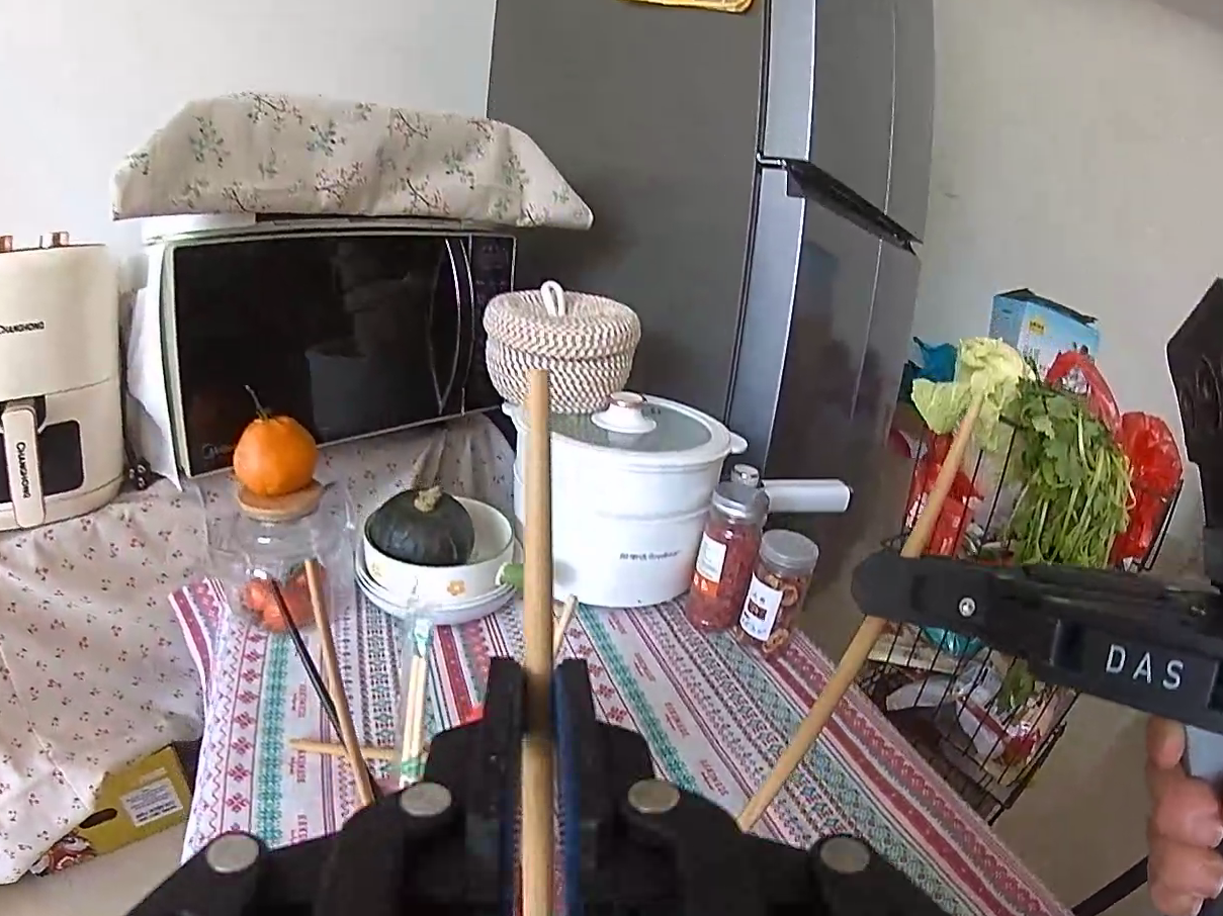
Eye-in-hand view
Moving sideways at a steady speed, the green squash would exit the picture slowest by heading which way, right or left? Right.
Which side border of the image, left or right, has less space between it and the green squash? Left.
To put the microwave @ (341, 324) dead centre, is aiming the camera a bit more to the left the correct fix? Yes.
